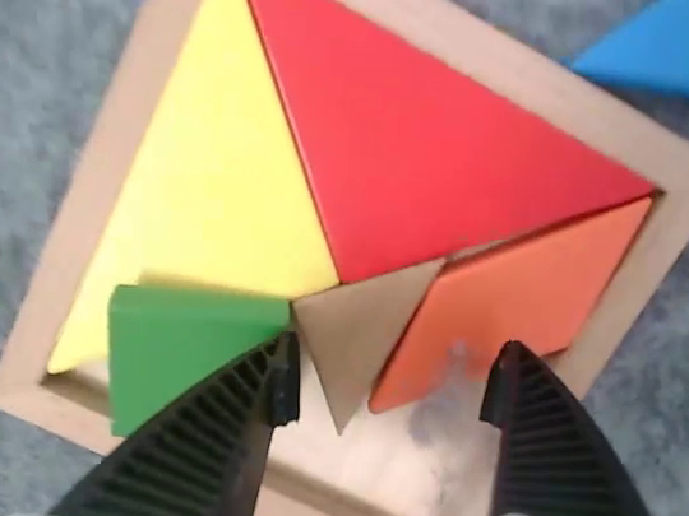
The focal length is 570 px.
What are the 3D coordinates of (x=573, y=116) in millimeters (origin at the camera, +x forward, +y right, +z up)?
(116, 46, 28)

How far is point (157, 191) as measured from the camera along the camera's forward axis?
119 mm

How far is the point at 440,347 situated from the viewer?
0.127 meters

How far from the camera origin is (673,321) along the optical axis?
0.135 m

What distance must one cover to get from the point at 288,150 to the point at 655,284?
0.084 metres

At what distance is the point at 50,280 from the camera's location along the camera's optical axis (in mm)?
123

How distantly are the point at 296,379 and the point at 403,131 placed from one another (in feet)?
0.179

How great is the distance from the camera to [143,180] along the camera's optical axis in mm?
118

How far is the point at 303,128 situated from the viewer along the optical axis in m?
0.115

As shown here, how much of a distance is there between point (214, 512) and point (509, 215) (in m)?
0.080

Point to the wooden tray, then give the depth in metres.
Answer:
(97,198), 0.119 metres

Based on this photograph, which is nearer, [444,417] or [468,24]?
[468,24]

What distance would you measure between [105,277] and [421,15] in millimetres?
84

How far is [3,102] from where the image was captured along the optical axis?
4.80 inches

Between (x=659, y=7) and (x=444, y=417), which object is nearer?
(x=659, y=7)

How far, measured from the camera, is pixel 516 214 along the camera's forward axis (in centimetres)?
12.1

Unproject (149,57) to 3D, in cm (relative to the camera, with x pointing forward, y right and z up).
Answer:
(11.3, -3.8, 3.9)
